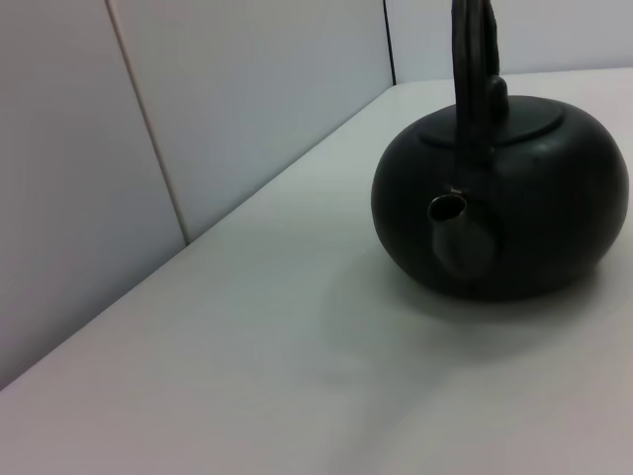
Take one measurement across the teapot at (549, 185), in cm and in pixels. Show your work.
Real size ≈ 11.7 cm
Endpoints: (413, 123), (624, 219)
Apparent size = √((624 - 413)² + (219 - 123)²) = 232 px
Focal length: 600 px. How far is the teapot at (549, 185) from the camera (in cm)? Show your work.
Depth = focal length · real size / apparent size = 600 · 11.7 / 232 = 30.3 cm
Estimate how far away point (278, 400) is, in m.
0.290
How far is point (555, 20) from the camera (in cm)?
63.6
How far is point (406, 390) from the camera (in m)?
0.278
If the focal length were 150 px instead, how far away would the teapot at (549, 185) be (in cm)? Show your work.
Depth = focal length · real size / apparent size = 150 · 11.7 / 232 = 7.6 cm
